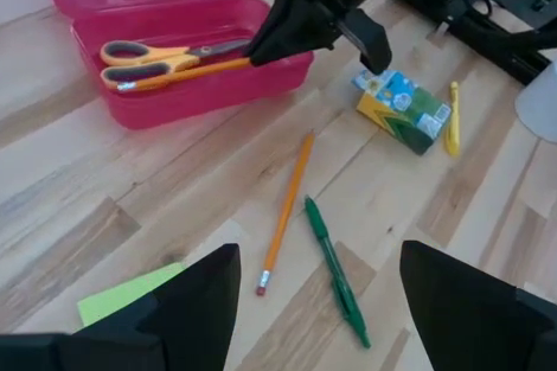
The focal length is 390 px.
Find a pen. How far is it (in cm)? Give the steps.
Position in the image: (344, 295)
Edge pixels: (304, 201), (366, 348)
Size in the image = √((366 − 304)² + (348 − 201)²) = 160 px
Actual size ≈ 14.0 cm
Depth = focal length × actual size ÷ size in the image = 390 × 14.0 ÷ 160 = 34.1 cm
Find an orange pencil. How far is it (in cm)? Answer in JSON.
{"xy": [307, 146], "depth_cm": 41.1}
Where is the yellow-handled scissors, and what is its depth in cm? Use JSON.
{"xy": [139, 62], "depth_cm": 39.6}
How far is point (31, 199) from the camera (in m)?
0.309
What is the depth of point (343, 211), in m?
0.385
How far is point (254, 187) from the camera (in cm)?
37.1
